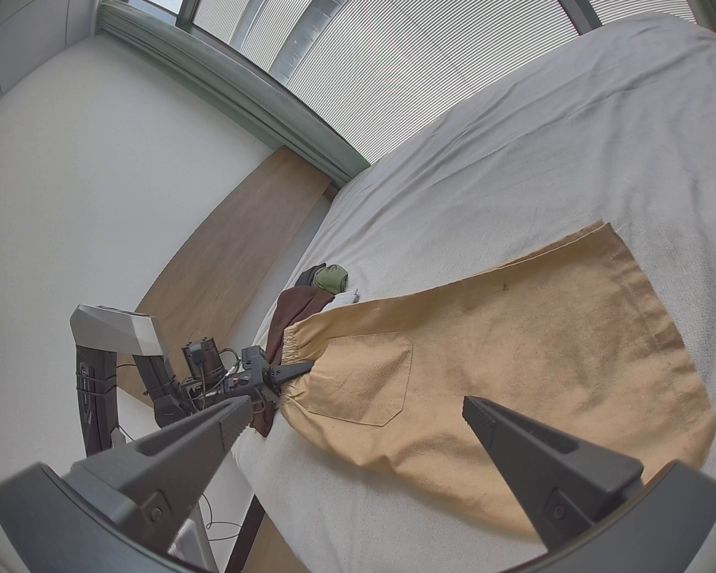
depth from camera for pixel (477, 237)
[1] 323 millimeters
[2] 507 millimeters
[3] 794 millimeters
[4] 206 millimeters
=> [1] 323 millimeters
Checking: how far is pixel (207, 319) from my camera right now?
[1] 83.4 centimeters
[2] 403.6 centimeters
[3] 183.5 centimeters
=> [1] 83.4 centimeters
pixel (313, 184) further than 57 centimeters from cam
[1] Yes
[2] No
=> [1] Yes
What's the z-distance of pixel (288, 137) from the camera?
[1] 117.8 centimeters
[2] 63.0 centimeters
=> [1] 117.8 centimeters
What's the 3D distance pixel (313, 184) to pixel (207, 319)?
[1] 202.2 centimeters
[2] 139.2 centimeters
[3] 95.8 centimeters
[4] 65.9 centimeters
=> [3] 95.8 centimeters
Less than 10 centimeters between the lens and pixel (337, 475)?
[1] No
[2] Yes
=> [1] No
